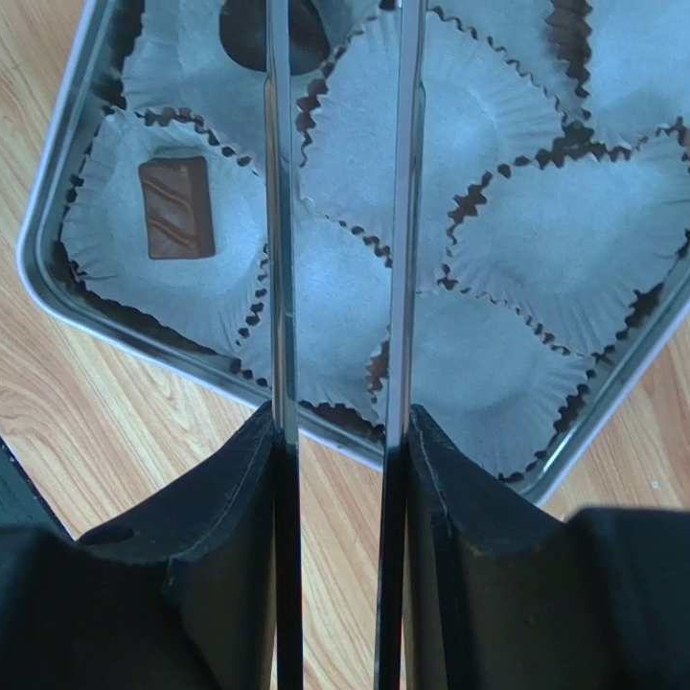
If the free fluted paper cup and the glossy brown bar were swept rightward together in the camera's view, which of the free fluted paper cup or the glossy brown bar would be at the back, liable to be bumped from behind?
[a] the free fluted paper cup
[b] the glossy brown bar
Answer: [b]
If a spotlight sweeping sideways lit the free fluted paper cup first and then the glossy brown bar, which way was it moving, left or right?
[a] right
[b] left
Answer: [b]
After a quarter turn to the left, which edge would the shiny round-cornered tin located at (38, 259) be closer to, the bottom or top?
[a] top
[b] bottom
Answer: [b]
